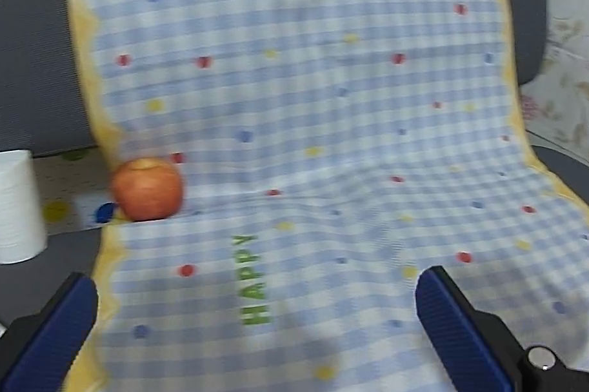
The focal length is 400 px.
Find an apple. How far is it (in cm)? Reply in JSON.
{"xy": [147, 187], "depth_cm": 40.8}
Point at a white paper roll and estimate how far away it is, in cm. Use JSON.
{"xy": [4, 187], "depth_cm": 33.8}
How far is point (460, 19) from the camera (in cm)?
47.1
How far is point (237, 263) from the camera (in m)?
0.360
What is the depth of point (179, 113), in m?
0.426
